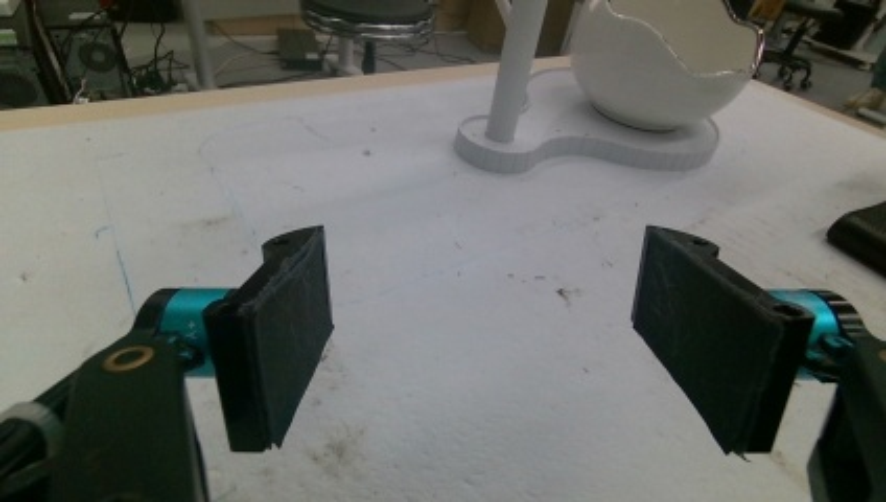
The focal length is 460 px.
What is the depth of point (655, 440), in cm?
17.0
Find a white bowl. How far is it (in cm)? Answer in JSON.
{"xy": [665, 53], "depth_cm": 29.6}
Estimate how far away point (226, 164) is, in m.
0.27
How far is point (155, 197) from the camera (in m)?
0.23
